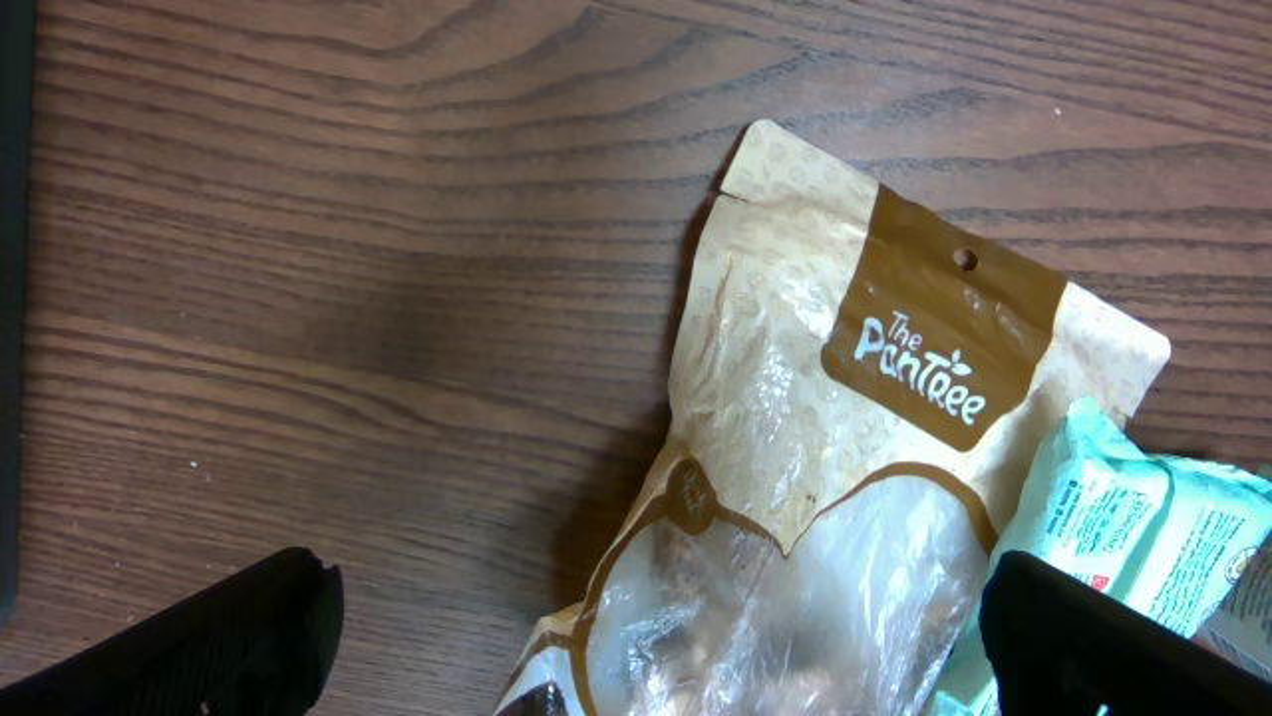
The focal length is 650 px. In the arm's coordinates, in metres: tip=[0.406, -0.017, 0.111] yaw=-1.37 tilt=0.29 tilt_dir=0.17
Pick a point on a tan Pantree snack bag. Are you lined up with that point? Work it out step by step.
Tan Pantree snack bag: pixel (889, 351)
Where the gripper would land: (632, 404)
Error right in the image ≈ 0.072 m
Error up in the image ≈ 0.022 m
Image right, in the arm's axes = (cos(yaw), sin(yaw)) = (cos(-1.37), sin(-1.37)) = (0.199, -0.980)
Image up, in the arm's axes = (-sin(yaw), cos(yaw)) = (0.980, 0.199)
Move = error right · image right + error up · image up = 0.072 · (0.199, -0.980) + 0.022 · (0.980, 0.199) = (0.036, -0.066) m
Target = tip + move = (0.406, -0.017) + (0.036, -0.066) = (0.442, -0.083) m
Distance to move = √(0.036² + (-0.066)²) = 0.075 m
Lined up (within 0.02 m)? 0.075 ≥ 0.02, so no
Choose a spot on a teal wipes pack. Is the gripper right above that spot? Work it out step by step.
Teal wipes pack: pixel (1149, 524)
Where the gripper would land: (632, 404)
Error right in the image ≈ 0.147 m
Error up in the image ≈ -0.025 m
Image right, in the arm's axes = (cos(yaw), sin(yaw)) = (cos(-1.37), sin(-1.37)) = (0.199, -0.980)
Image up, in the arm's axes = (-sin(yaw), cos(yaw)) = (0.980, 0.199)
Move = error right · image right + error up · image up = 0.147 · (0.199, -0.980) + (-0.025) · (0.980, 0.199) = (0.005, -0.149) m
Target = tip + move = (0.406, -0.017) + (0.005, -0.149) = (0.411, -0.166) m
Distance to move = √(0.005² + (-0.149)²) = 0.149 m
Lined up (within 0.02 m)? 0.149 ≥ 0.02, so no
